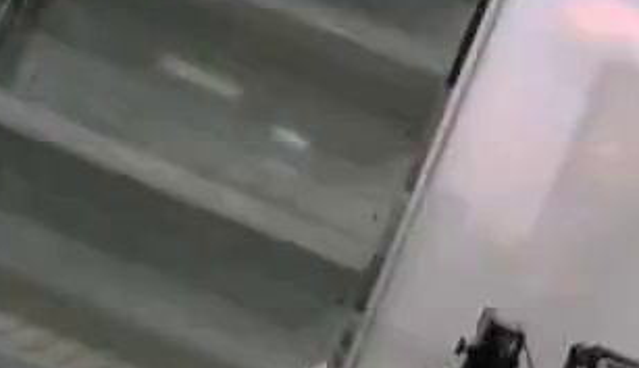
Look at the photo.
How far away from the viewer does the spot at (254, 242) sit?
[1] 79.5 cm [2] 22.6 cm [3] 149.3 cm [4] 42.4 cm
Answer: 3
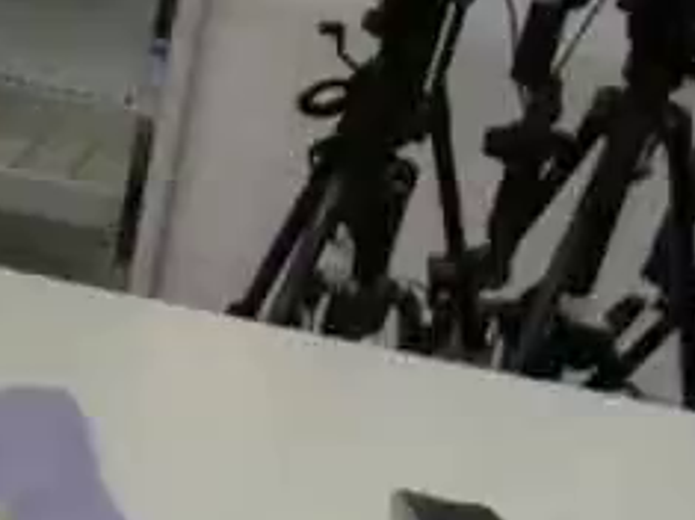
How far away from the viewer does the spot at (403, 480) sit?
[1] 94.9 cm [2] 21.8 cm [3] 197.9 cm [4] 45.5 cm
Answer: 4
